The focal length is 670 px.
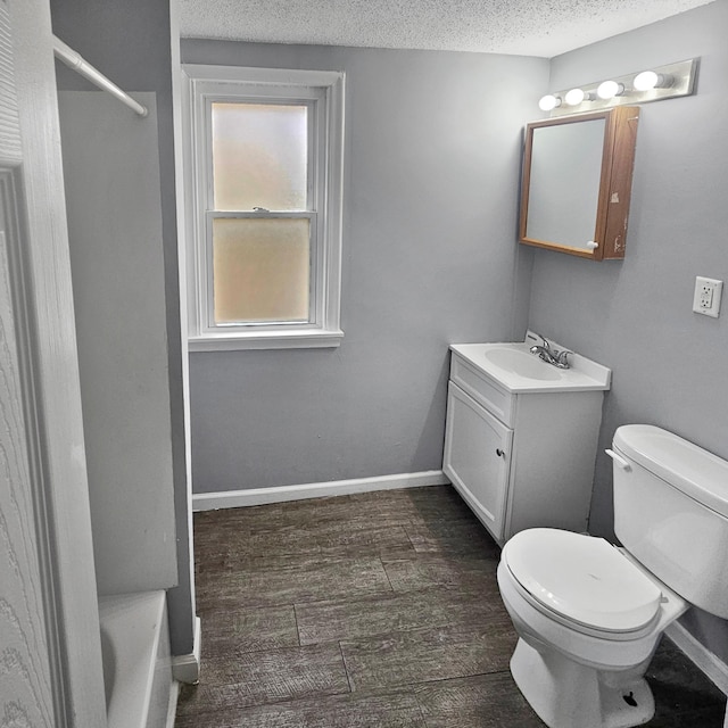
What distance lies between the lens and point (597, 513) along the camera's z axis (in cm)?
279

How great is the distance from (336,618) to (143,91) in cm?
186

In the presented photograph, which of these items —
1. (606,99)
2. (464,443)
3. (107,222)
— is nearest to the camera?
(107,222)

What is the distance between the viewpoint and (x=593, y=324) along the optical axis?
280 cm

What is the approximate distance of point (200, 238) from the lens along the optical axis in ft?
9.64

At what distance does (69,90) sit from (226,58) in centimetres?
128

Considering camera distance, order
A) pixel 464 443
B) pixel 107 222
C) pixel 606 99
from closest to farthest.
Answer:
pixel 107 222 < pixel 606 99 < pixel 464 443

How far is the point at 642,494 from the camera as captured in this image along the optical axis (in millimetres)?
2121

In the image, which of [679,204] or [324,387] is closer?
[679,204]

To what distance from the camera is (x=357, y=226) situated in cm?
304

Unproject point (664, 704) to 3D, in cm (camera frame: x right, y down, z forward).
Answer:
(94, 107, 208)

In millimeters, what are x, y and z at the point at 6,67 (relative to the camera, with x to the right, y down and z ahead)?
(-289, -240, 538)

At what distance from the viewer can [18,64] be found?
0.57 m

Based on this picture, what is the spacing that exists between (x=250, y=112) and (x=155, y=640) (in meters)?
2.17

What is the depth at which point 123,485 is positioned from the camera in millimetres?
1874

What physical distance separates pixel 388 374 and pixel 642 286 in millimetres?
1263

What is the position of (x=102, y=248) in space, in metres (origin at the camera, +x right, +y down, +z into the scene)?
(-0.67, -0.30, 1.71)

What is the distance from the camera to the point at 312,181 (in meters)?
3.04

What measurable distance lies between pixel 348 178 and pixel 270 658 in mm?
1982

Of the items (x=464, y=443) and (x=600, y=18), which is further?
(x=464, y=443)

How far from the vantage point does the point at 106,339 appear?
5.78 feet

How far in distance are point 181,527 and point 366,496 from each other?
1.44 m
